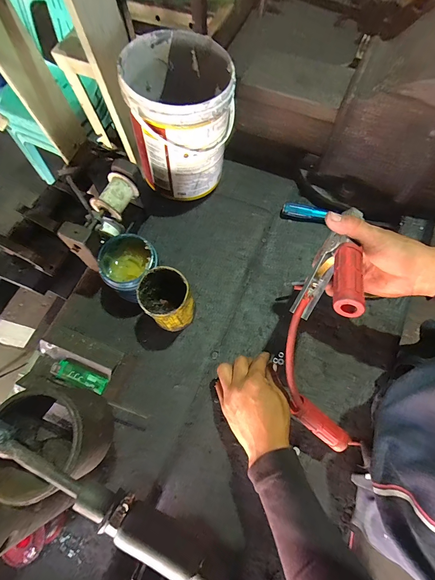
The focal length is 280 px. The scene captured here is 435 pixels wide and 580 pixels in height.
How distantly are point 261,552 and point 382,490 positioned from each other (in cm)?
21.3

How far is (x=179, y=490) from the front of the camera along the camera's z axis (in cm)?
42.7

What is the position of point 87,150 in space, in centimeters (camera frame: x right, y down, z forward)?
(-45.0, -48.4, 97.1)

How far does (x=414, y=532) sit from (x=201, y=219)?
1.801 ft

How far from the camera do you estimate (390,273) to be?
34.2 centimetres

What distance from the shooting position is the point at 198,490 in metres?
0.43

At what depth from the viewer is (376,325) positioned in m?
0.50

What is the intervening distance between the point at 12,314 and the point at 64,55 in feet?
3.90

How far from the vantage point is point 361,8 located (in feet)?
2.36

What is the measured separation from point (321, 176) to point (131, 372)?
513 mm

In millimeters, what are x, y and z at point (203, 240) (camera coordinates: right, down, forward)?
(-28, -100, 564)

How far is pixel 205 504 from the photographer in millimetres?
421

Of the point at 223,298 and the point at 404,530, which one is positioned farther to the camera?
the point at 223,298

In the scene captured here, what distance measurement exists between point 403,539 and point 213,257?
46.4 cm

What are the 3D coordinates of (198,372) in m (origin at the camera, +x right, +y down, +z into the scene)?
(-0.033, 0.140, 0.476)

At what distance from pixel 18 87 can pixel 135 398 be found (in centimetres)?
81.3

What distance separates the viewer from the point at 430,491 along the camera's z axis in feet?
0.84

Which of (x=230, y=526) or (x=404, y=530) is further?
(x=230, y=526)

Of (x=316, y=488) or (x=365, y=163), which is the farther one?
(x=365, y=163)

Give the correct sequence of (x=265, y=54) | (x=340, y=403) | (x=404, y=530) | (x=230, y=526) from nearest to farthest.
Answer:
(x=404, y=530) < (x=230, y=526) < (x=340, y=403) < (x=265, y=54)

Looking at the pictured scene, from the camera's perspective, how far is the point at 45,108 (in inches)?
30.80

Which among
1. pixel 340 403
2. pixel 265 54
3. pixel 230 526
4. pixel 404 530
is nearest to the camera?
pixel 404 530

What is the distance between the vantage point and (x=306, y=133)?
0.53 m
